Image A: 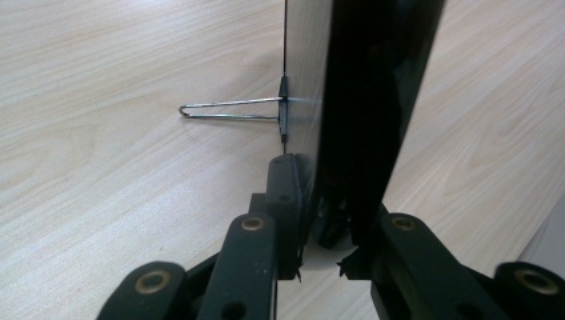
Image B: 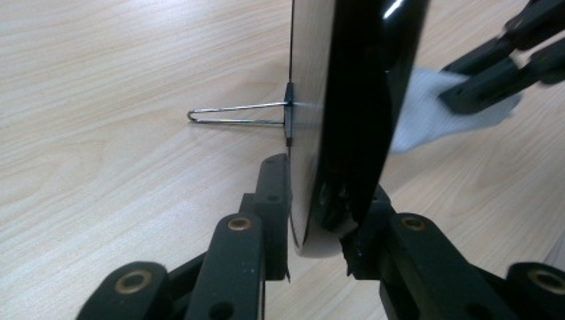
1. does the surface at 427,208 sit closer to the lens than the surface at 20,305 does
nope
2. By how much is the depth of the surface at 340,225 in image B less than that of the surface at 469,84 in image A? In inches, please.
8.4 in
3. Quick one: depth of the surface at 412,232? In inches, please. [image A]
2.7 in
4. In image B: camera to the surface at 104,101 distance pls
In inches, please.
8.0 in
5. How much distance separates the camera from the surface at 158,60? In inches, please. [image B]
8.9 in
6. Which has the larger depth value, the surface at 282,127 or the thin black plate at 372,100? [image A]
the surface at 282,127
